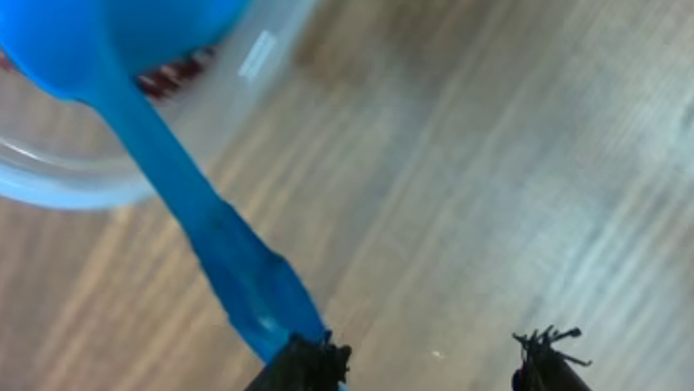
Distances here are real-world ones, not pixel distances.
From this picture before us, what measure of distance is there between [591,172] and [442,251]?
0.068 m

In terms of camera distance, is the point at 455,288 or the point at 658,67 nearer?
the point at 658,67

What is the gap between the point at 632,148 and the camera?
0.236 metres

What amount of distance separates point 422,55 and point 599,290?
0.424ft

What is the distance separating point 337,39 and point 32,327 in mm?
166

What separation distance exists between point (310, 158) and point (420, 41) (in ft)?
0.196

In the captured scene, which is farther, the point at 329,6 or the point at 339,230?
the point at 339,230

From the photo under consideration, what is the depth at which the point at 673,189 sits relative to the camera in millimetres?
243

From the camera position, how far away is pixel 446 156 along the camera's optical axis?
23.8 cm

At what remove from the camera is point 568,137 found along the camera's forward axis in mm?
234

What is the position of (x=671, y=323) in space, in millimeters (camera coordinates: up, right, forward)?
(-58, 146, 271)

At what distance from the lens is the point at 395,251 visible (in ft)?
0.840

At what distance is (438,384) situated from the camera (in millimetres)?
284

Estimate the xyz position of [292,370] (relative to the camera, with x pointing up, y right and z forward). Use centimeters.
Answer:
(-2.2, -0.6, 8.2)

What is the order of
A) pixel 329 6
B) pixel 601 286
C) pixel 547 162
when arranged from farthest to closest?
1. pixel 601 286
2. pixel 547 162
3. pixel 329 6

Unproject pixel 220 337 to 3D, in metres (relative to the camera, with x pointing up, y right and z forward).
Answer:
(-0.057, -0.050, 0.272)

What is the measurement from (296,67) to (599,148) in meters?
0.120

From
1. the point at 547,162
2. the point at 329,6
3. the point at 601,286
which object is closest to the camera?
the point at 329,6

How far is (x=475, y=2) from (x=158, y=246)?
150 millimetres

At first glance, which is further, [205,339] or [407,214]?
[205,339]

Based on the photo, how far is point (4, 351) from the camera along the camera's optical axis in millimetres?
273

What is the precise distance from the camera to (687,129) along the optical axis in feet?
0.763

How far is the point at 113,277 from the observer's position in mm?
260
